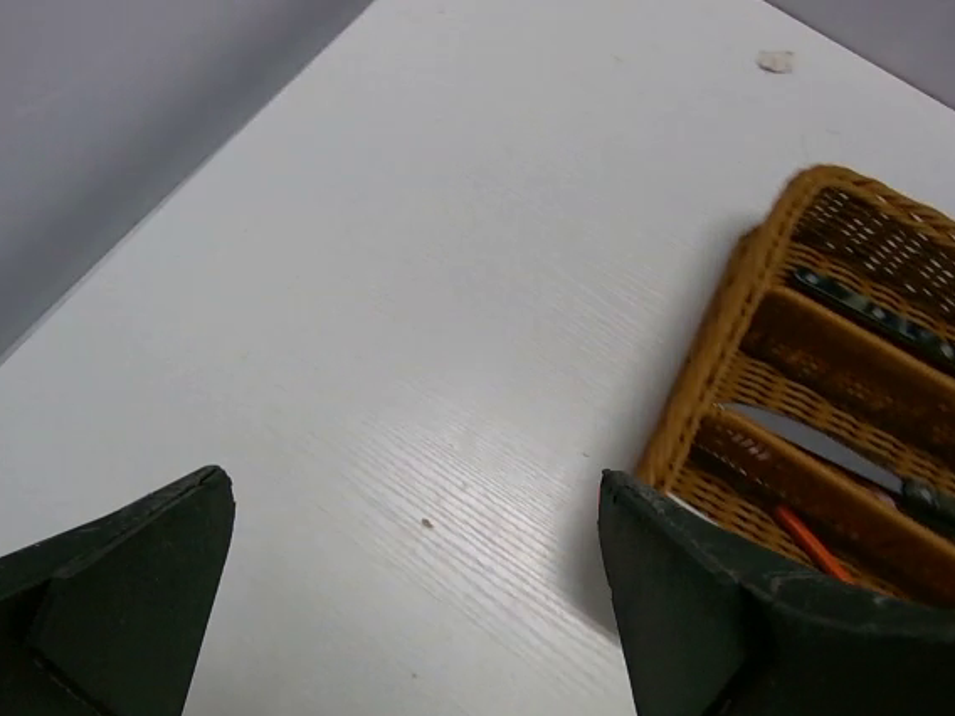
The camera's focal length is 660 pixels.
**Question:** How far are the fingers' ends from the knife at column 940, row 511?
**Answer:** roughly 36.8 centimetres

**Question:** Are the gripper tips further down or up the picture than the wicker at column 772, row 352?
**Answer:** down

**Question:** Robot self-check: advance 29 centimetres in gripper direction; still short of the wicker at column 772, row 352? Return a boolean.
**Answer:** false

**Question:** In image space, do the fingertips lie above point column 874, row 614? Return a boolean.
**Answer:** true

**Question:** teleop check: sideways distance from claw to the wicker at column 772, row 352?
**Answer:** right by 20.6 centimetres

